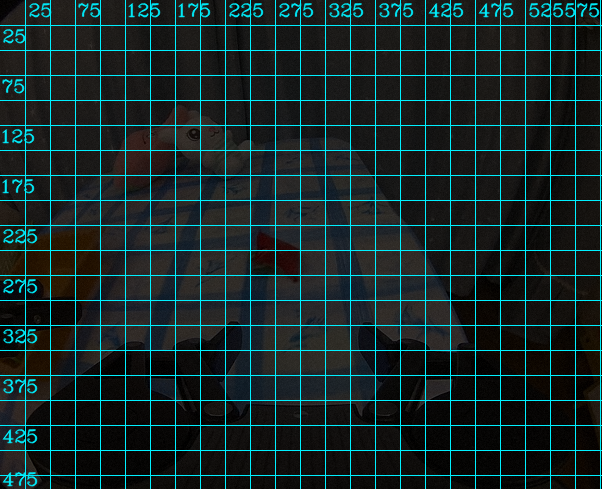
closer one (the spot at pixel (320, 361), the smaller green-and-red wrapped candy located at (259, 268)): The spot at pixel (320, 361).
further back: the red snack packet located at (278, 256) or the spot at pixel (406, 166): The spot at pixel (406, 166).
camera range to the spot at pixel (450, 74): 65.9 centimetres.
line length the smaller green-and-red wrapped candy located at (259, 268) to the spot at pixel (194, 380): 28.3 centimetres.
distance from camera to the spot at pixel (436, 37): 57.4 centimetres.
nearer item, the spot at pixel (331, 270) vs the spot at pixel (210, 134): The spot at pixel (331, 270).
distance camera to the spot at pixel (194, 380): 6.7 centimetres.
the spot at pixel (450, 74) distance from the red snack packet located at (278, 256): 84.4 centimetres.
